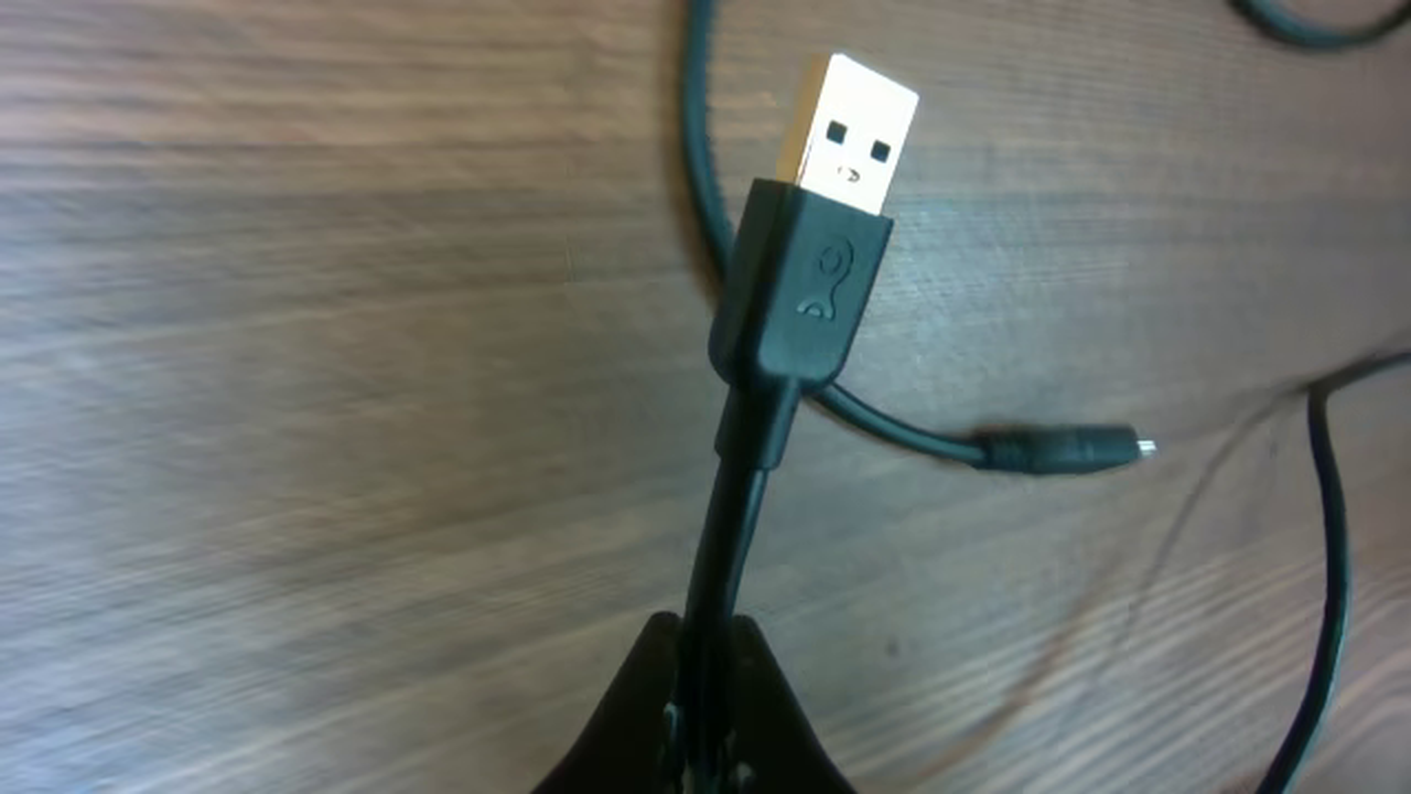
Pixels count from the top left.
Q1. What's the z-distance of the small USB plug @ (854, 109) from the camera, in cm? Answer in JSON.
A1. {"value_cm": 7.4}

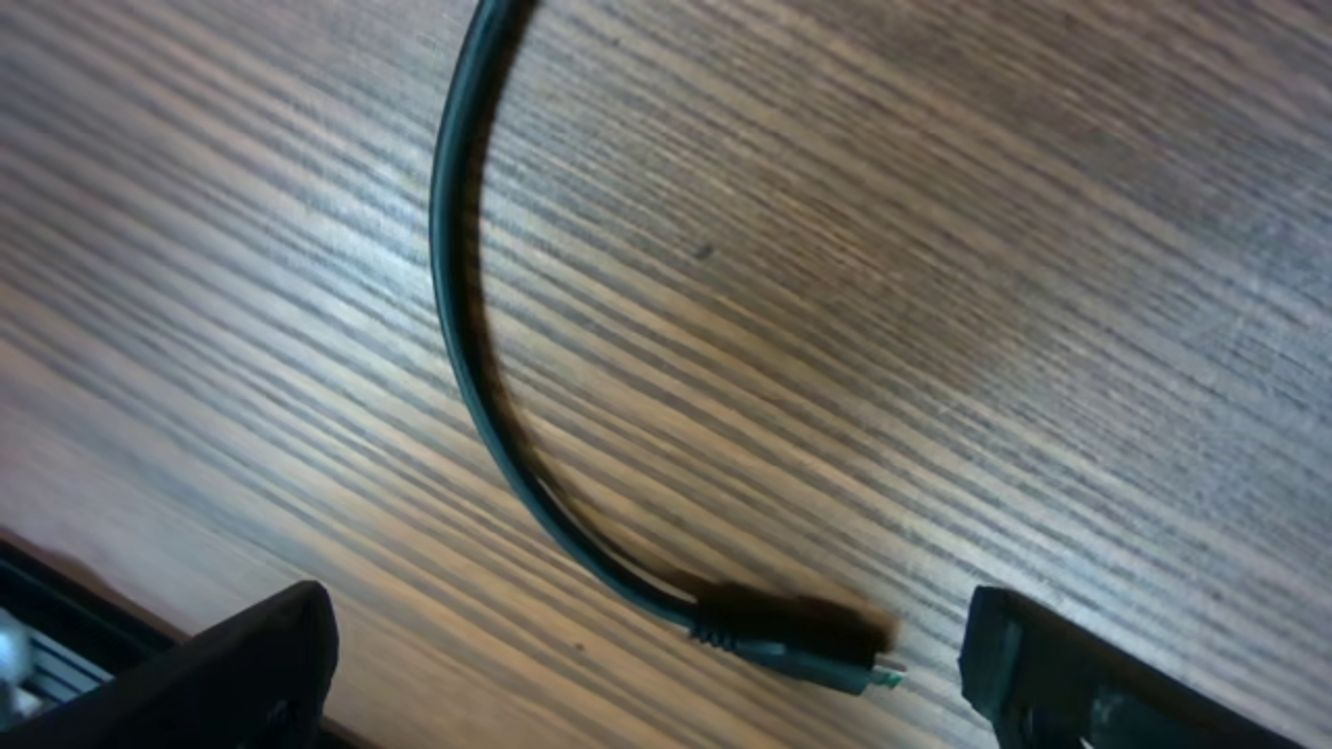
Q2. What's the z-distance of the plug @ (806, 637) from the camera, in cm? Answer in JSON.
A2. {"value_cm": 14.3}

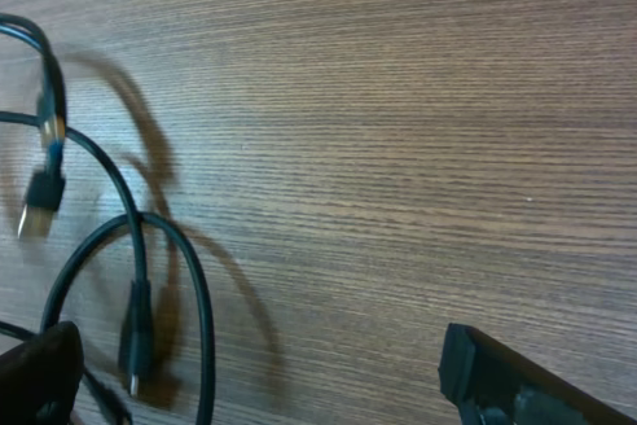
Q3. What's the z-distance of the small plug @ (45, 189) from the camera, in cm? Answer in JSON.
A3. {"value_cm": 24.2}

